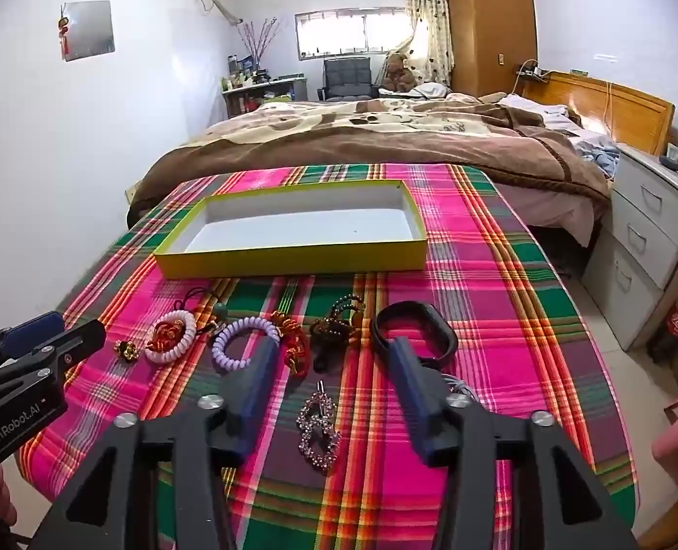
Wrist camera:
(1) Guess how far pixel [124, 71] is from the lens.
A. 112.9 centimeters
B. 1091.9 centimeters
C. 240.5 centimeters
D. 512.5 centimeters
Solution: A
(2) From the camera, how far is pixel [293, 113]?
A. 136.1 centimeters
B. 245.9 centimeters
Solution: A
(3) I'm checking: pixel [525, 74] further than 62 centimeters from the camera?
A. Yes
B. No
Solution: A
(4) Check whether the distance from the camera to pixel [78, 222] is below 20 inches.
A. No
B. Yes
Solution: A
